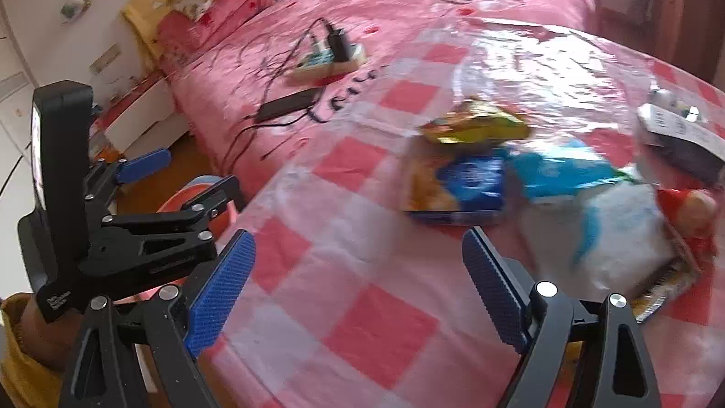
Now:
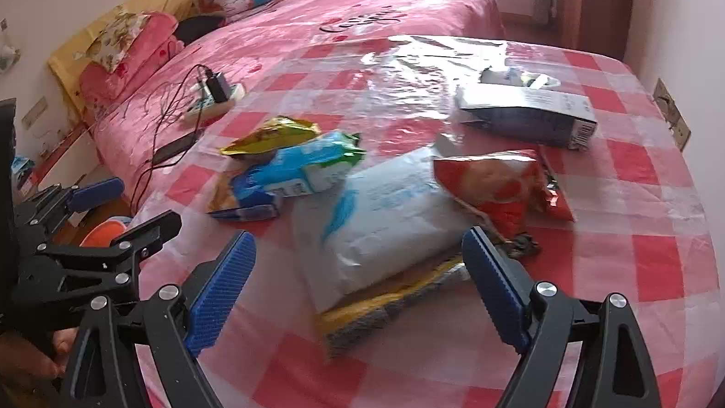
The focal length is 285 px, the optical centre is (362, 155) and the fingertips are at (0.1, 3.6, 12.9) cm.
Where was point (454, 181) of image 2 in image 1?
[672, 214]
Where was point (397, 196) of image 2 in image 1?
[628, 219]
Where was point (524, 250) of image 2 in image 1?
[696, 280]
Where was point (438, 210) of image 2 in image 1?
[656, 237]
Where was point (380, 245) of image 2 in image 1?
[624, 269]
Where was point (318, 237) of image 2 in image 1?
[567, 257]
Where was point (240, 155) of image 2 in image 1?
[454, 144]
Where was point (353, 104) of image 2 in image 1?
[541, 98]
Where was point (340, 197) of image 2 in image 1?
[584, 214]
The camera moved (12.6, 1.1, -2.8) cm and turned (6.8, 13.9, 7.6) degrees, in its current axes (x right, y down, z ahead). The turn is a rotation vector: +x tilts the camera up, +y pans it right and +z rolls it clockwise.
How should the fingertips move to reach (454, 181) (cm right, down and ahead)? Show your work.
Same point in image 1: (672, 214)
Lens distortion: too large to triangulate
Estimated depth ≈ 16.7 cm
Right of the camera ≈ 5.6 cm
Down from the camera ≈ 1.6 cm
Offset = (right, down, depth) - fingertips = (5.6, 1.6, 16.7) - (0.1, 3.6, 12.9) = (5.5, -2.0, 3.8) cm
Between the fingers? no
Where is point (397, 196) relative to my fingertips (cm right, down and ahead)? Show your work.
Same point in image 1: (628, 219)
Lens distortion: too large to triangulate
Estimated depth ≈ 18.5 cm
Right of the camera = (x - centre x) × depth / focal length = (397 - 362) × 18.5 / 285 = 2.3 cm
Down from the camera = (y - centre y) × depth / focal length = (196 - 155) × 18.5 / 285 = 2.7 cm
Offset = (right, down, depth) - fingertips = (2.3, 2.7, 18.5) - (0.1, 3.6, 12.9) = (2.2, -0.9, 5.6) cm
Between the fingers? no
